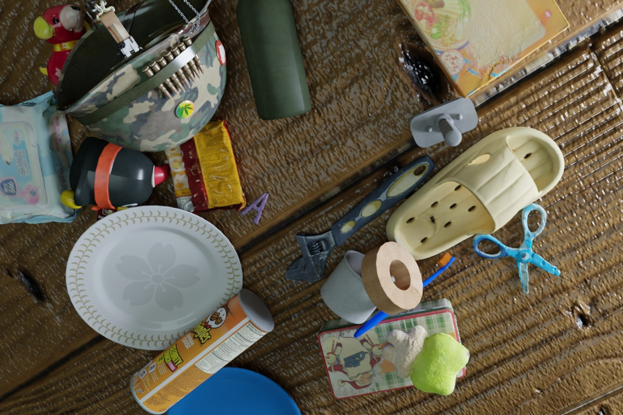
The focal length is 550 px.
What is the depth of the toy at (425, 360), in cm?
77.0
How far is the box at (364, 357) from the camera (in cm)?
82.1
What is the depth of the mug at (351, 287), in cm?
78.7
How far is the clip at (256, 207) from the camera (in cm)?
79.6
